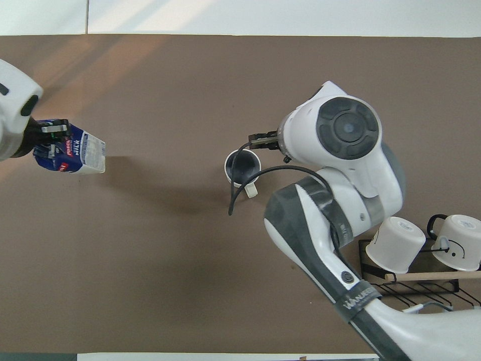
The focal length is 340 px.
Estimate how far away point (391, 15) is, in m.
0.908
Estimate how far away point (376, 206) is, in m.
0.409
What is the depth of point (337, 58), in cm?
89.0
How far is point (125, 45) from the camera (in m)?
0.893
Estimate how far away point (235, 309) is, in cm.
82.1
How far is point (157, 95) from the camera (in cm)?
88.2
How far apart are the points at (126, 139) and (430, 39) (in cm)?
83.0
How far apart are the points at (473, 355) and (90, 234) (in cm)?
77.3
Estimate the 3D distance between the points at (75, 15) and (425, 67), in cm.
92.4
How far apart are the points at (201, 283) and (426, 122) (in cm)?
69.7
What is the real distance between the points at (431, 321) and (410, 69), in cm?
74.4
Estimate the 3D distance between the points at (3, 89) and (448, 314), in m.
0.549
